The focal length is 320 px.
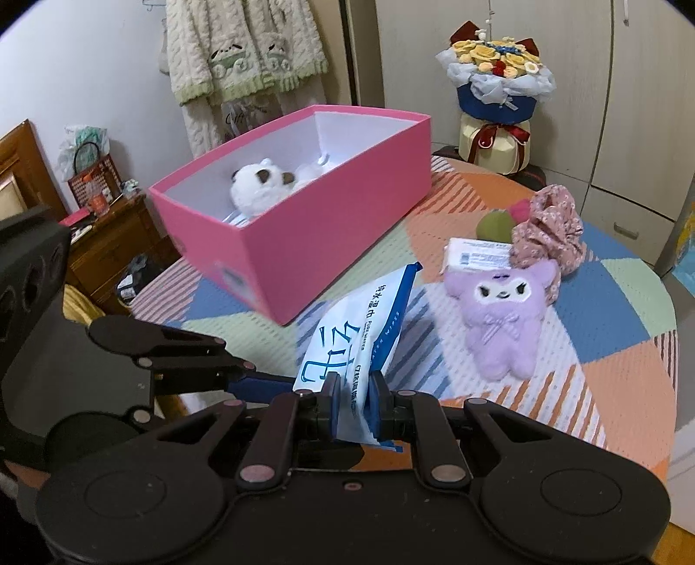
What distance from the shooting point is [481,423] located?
76mm

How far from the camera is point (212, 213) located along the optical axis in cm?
38.2

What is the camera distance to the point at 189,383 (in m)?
0.153

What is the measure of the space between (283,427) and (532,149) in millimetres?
1027

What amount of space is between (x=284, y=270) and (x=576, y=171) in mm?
949

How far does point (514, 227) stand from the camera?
0.296m

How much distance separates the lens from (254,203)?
1.207 ft

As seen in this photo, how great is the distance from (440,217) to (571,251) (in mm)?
168

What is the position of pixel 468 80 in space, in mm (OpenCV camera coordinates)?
(249, -479, 530)

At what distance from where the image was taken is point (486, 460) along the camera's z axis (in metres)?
0.066

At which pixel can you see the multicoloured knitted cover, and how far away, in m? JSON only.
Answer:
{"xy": [608, 313], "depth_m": 0.259}

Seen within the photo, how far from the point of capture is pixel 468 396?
0.746 ft

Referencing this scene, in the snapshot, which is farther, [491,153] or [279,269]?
[491,153]

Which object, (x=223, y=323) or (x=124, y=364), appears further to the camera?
(x=223, y=323)

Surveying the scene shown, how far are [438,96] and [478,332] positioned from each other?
892 mm

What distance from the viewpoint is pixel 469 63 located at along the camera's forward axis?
1.694 ft

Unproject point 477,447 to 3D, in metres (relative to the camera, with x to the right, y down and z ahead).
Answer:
(0.033, 0.036, 0.074)

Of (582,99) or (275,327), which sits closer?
(275,327)
